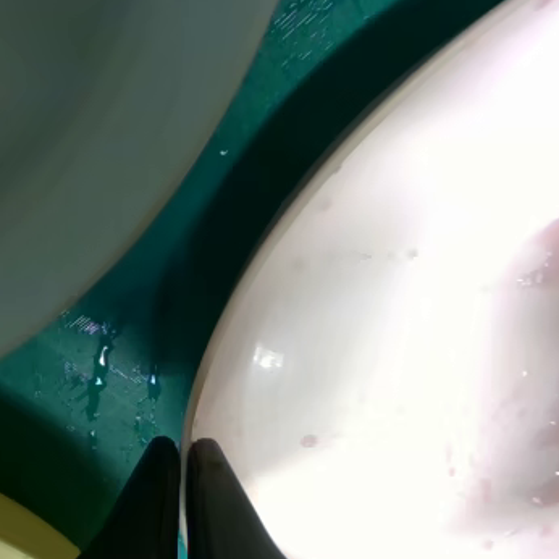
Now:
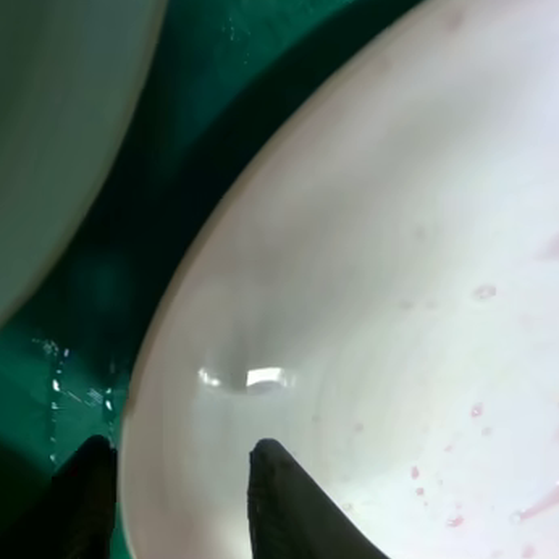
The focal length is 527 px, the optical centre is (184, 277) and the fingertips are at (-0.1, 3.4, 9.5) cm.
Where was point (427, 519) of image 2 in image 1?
[457, 496]
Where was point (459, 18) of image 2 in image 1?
out of view
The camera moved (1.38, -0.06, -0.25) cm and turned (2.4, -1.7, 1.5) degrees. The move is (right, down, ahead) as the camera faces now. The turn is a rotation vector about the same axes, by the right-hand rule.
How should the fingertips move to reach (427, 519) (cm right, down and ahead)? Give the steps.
Match in image 1: (457, 496)
Lens distortion: small
With the camera's turn undone = (457, 496) rotated by (-2.4, 1.7, -1.5) degrees = (489, 518)
Parallax in x = 489 - 427 = 62 px
Pixels from centre = 489 - 184 = 305 px
Depth = (focal length · move right - pixels from centre · move ahead) / parallax = (527 · 1.38 - 305 · (-0.25)) / 62 = (727.26 - (-76.25)) / 62 = 803.51 / 62 = 13.0 cm
Right of the camera = (x - centre x) · depth / focal length = (427 - 184) · 13.0 / 527 = 6.0 cm
Down from the camera = (y - centre y) · depth / focal length = (519 - 277) · 13.0 / 527 = 6.0 cm
From the fingertips = (right, down, depth) - fingertips = (6.0, 6.0, 13.0) - (-0.1, 3.4, 9.5) = (6.1, 2.6, 3.5) cm
If I closed now, would that point be between the fingertips? no
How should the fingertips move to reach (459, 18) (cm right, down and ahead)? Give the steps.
Match in image 1: out of view, so can't triangulate
Estimated depth ≈ 8.1 cm
Right of the camera = (x - centre x) · depth / focal length = (459 - 184) · 8.1 / 527 = 4.2 cm
Down from the camera = (y - centre y) · depth / focal length = (18 - 277) · 8.1 / 527 = -4.0 cm
From the fingertips = (right, down, depth) - fingertips = (4.2, -4.0, 8.1) - (-0.1, 3.4, 9.5) = (4.3, -7.4, -1.4) cm
If I closed now, would that point be between the fingertips? no
